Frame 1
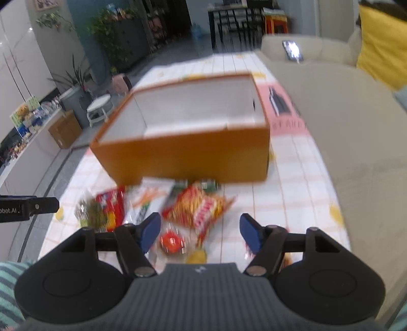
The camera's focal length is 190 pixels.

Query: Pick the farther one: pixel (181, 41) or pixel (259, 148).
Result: It would be pixel (181, 41).
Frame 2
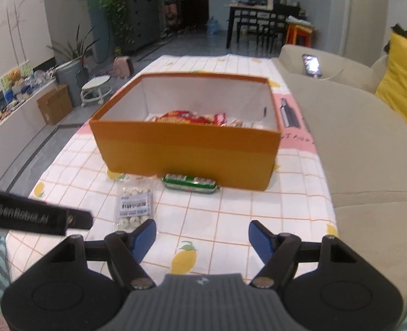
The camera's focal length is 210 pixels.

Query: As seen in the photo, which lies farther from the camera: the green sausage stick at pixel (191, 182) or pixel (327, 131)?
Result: I think pixel (327, 131).
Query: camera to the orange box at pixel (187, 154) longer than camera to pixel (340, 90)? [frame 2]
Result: No
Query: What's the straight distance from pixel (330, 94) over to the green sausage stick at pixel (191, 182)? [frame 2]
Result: approx 2.1 ft
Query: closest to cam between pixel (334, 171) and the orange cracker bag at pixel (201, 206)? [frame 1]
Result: The orange cracker bag at pixel (201, 206) is closest.
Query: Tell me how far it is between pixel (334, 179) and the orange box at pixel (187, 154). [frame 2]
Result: Approximately 1.0 ft.
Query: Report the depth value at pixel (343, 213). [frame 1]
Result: It's roughly 0.8 ft from the lens.
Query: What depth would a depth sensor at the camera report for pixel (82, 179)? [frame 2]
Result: That's 1.2 ft.
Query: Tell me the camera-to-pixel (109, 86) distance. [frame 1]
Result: I'd estimate 7.8 ft.
